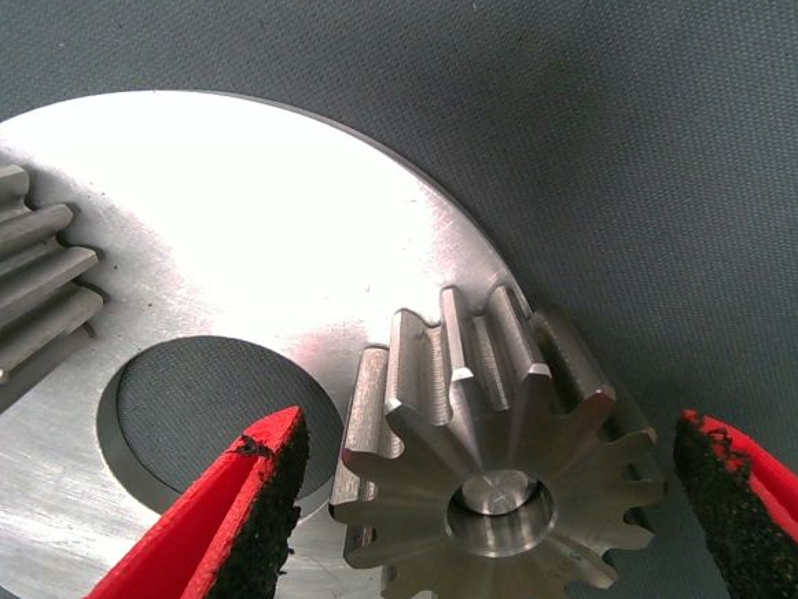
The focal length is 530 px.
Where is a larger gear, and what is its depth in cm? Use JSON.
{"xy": [489, 485], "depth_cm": 8.6}
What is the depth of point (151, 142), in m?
0.09
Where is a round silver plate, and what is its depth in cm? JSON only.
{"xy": [242, 219], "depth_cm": 9.3}
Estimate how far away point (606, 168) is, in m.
0.10
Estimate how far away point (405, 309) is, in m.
0.10
